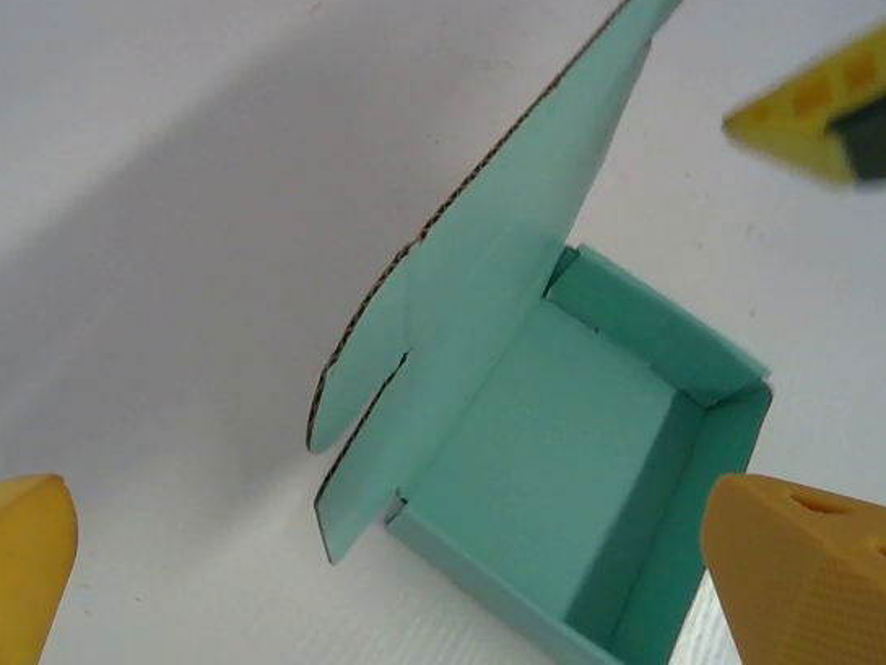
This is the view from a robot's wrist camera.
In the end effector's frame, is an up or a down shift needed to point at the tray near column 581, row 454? down
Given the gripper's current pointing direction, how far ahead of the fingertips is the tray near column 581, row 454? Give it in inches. 6.2 in
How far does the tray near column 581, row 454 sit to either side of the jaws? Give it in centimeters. right by 8.8 cm
